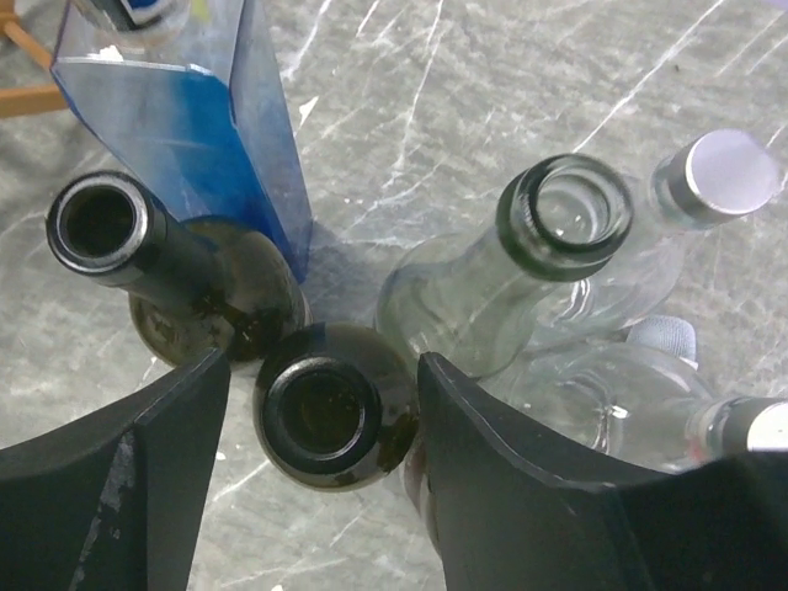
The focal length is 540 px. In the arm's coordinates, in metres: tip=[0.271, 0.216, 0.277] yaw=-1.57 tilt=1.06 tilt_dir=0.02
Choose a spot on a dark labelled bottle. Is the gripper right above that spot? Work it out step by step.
Dark labelled bottle: at (335, 388)
Going straight down, the gripper lands at: (319, 360)
Offset right in the image ≈ 0.005 m
Offset up in the image ≈ -0.008 m
Image right, in the arm's axes = (cos(yaw), sin(yaw)) = (cos(-1.57), sin(-1.57)) = (0.001, -1.000)
Image up, in the arm's axes = (-sin(yaw), cos(yaw)) = (1.000, 0.001)
Move = offset right × image right + offset up × image up = 0.005 × (0.001, -1.000) + (-0.008) × (1.000, 0.001) = (-0.008, -0.005) m
Goal = tip + move = (0.271, 0.216) + (-0.008, -0.005) = (0.263, 0.211) m
Length of the move = √((-0.008)² + (-0.005)²) = 0.009 m
Lined up (within 0.02 m)? 0.009 < 0.02, so yes
